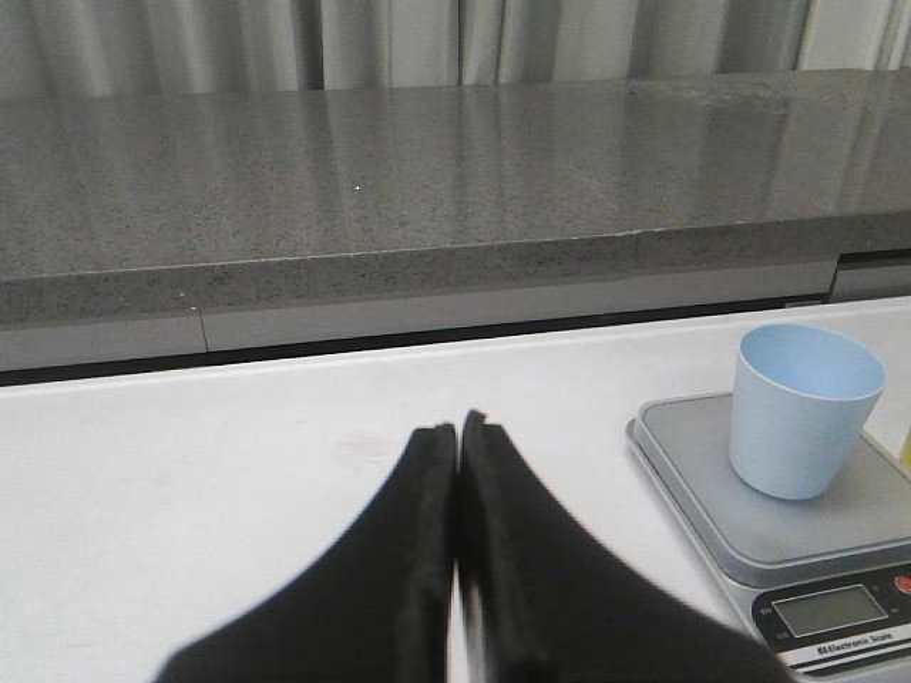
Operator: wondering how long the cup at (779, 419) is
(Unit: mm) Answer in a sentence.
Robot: I'd guess 101 mm.
